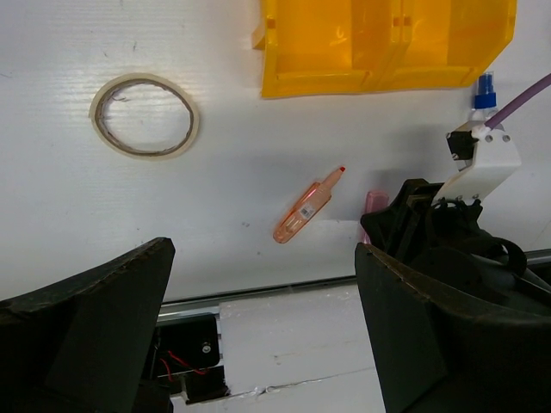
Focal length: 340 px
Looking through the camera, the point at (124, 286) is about 10.5 centimetres away.
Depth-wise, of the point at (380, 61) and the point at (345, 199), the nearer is the point at (380, 61).
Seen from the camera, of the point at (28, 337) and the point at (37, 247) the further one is the point at (37, 247).
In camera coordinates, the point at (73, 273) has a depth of 36.4 centimetres.
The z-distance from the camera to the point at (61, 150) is 32.9 centimetres.
